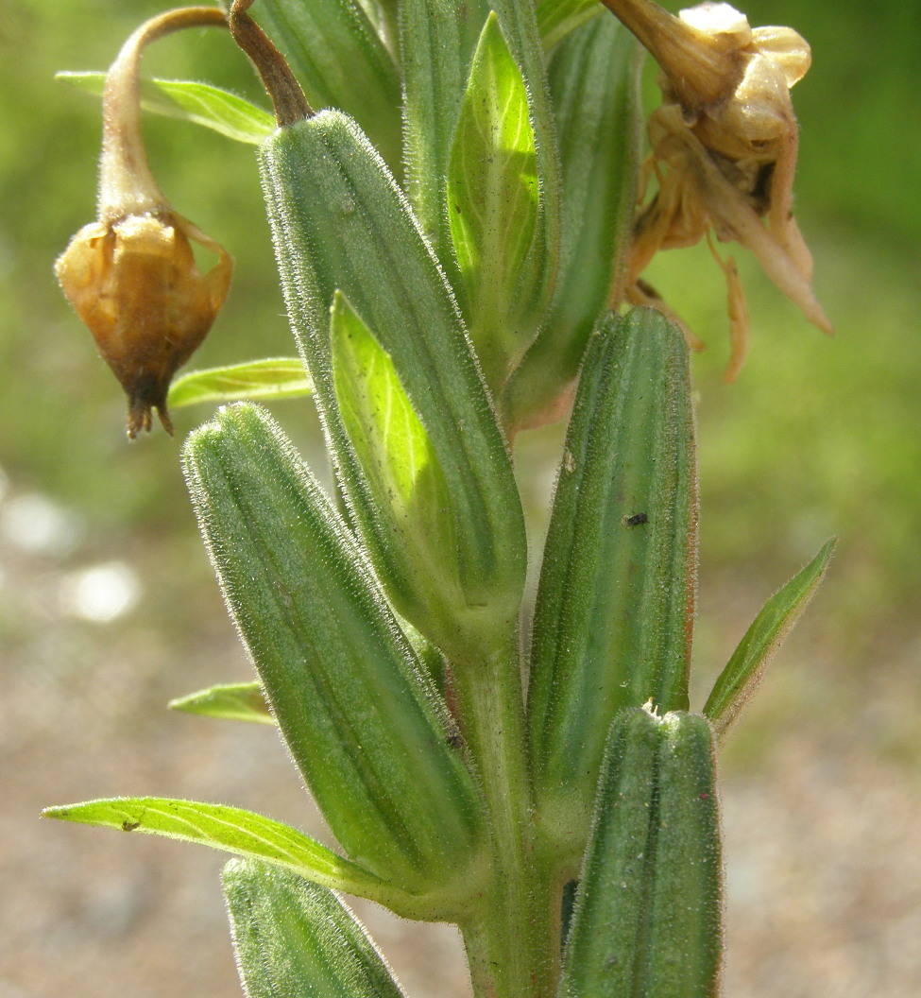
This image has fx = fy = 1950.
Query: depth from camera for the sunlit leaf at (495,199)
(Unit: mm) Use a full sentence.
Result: Along the camera's viewing axis, the sunlit leaf at (495,199) is 100 millimeters out.
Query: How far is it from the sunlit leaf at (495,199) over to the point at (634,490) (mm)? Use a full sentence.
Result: The distance from the sunlit leaf at (495,199) to the point at (634,490) is 16 millimeters.
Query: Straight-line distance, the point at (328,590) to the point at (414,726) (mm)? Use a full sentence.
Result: Measured point to point, the point at (328,590) and the point at (414,726) are 8 millimeters apart.
